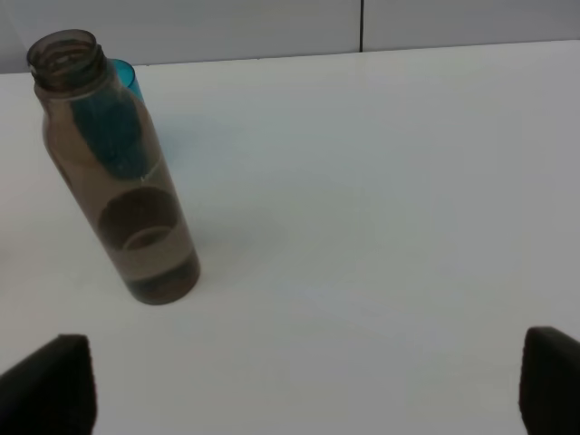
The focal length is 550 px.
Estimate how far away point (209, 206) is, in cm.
49.7
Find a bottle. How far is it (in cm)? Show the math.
Position in the image: (101, 142)
Endpoints: (71, 191), (156, 141)
Span in pixels = √((156 − 71)² + (191 − 141)²) = 99 px
Physical span ≈ 5.9 cm
Depth = focal length × physical span / span in pixels = 550 × 5.9 / 99 = 32.8 cm
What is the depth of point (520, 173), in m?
0.513
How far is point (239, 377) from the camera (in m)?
0.394
